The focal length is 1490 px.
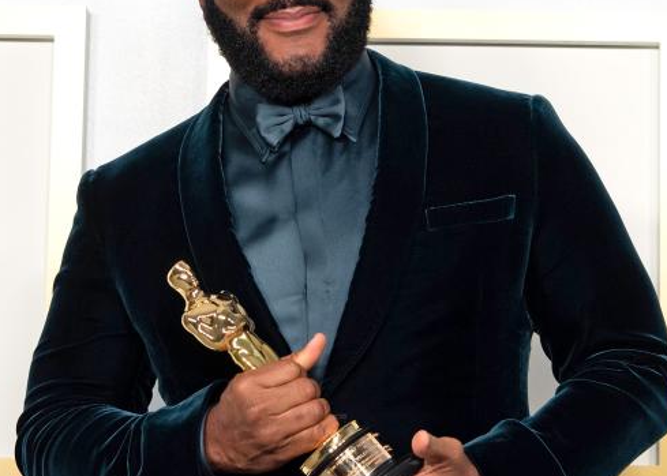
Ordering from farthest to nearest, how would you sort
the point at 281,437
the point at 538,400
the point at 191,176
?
the point at 538,400, the point at 191,176, the point at 281,437

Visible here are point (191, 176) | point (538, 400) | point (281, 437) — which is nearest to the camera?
point (281, 437)

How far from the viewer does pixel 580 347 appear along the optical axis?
5.32 feet

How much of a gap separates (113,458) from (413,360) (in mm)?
341

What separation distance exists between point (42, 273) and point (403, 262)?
99 centimetres

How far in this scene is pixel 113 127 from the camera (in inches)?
96.6

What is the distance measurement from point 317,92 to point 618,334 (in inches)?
17.1

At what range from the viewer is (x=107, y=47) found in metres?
2.47

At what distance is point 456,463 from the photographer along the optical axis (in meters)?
1.44

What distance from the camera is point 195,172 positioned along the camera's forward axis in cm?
173

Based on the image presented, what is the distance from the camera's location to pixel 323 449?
56.1 inches

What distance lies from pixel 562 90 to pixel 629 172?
0.56 feet

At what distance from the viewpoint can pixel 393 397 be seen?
1.58 m

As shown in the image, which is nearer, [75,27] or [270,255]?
[270,255]

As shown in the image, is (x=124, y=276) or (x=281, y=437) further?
(x=124, y=276)

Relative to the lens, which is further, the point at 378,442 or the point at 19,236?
the point at 19,236

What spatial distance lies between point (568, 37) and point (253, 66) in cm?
84

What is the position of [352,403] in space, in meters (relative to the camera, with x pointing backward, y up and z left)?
(-1.57, -0.18, -0.02)

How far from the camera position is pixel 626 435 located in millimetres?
1543

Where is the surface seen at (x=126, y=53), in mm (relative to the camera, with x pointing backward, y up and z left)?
(-2469, 304, 342)

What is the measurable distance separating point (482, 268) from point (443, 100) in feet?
0.74

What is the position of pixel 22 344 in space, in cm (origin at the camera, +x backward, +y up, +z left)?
(-242, -17, 51)

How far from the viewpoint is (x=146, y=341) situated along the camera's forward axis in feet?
5.73
